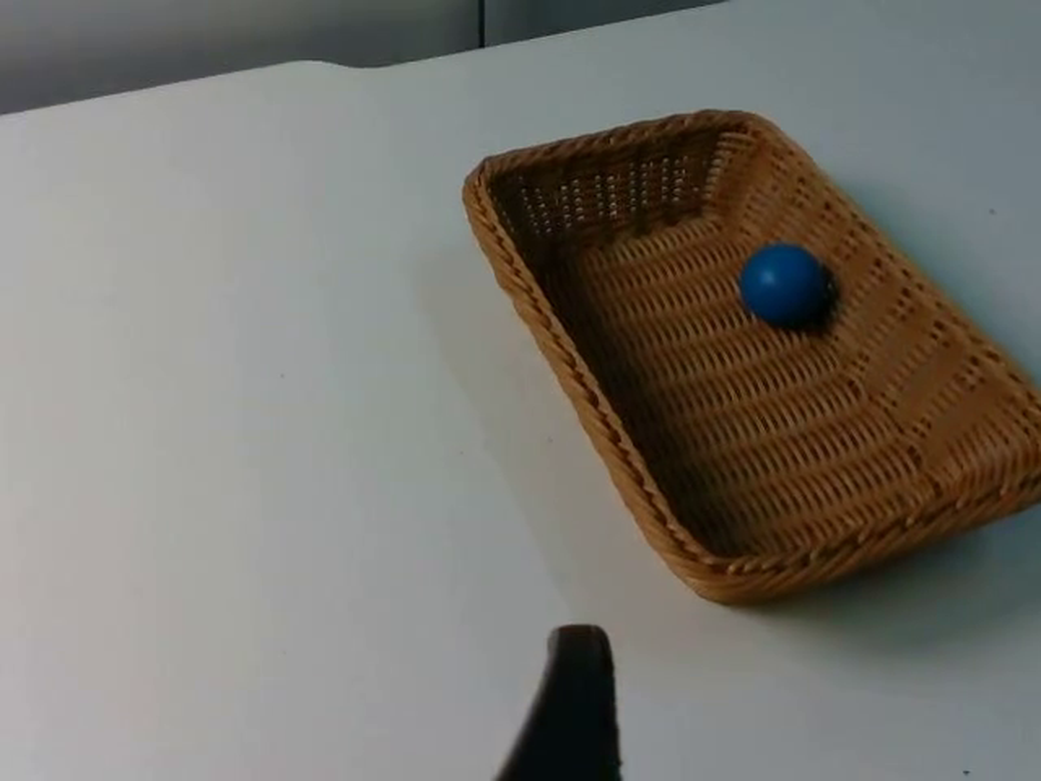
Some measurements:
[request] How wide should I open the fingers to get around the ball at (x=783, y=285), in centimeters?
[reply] 5.5
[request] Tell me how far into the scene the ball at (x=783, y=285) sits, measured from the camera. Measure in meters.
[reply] 0.531
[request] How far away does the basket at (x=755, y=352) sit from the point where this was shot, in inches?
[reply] 21.4
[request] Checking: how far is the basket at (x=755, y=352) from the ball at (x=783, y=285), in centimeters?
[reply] 3.9
